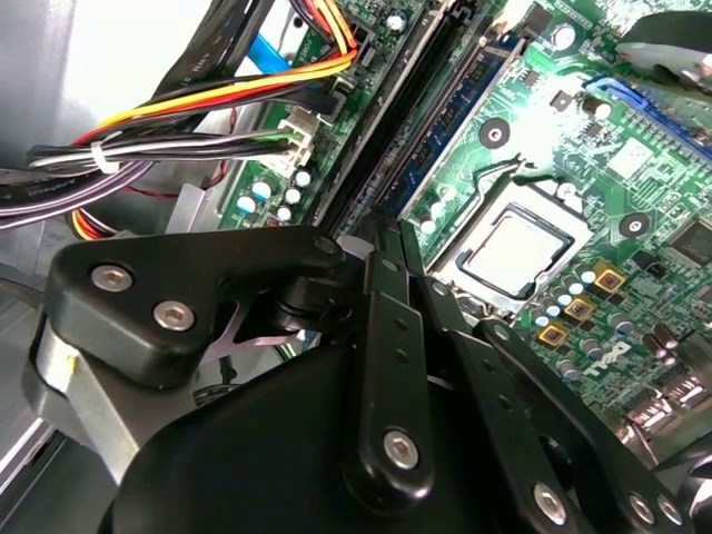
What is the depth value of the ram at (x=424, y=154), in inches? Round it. 7 in
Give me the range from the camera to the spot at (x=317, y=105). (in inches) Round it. 6 in
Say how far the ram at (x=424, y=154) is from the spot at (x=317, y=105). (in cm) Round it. 5 cm
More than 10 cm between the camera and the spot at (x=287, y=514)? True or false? False
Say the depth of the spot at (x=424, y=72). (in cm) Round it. 16 cm
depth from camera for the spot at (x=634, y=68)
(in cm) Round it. 14 cm
